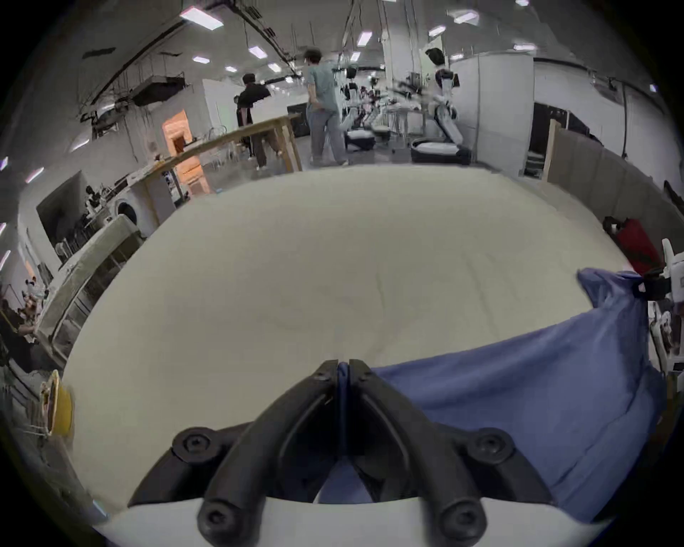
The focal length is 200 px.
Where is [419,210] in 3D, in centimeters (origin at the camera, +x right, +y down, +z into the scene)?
(18.0, -14.9, 43.6)

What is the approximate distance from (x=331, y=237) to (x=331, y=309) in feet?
0.559

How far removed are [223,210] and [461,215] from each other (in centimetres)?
70.8

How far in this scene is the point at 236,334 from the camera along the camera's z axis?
0.248 meters

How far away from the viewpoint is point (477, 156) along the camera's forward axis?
2.298 m

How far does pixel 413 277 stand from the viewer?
0.288m

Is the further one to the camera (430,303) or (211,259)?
(211,259)

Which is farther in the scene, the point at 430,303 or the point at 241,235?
the point at 241,235

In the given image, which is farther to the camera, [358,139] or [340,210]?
[358,139]

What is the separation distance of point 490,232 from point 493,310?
22.2 centimetres

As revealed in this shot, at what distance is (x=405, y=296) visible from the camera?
0.873 feet

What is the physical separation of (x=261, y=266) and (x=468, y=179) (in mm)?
735

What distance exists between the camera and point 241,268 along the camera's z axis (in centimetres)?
35.2

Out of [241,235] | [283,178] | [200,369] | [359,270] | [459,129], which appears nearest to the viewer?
[200,369]

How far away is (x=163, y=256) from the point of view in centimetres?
45.0

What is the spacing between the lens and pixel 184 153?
3.685 feet

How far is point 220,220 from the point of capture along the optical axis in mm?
538

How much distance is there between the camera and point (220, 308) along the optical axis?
285 mm

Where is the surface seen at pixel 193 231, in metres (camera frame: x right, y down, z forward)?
(-0.473, -0.135, 0.522)

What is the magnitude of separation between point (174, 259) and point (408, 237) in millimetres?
580

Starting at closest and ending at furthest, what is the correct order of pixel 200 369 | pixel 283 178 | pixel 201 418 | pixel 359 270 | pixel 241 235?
pixel 201 418 → pixel 200 369 → pixel 359 270 → pixel 241 235 → pixel 283 178

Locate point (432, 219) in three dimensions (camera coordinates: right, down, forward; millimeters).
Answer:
(195, -119, 403)

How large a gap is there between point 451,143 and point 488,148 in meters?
0.905
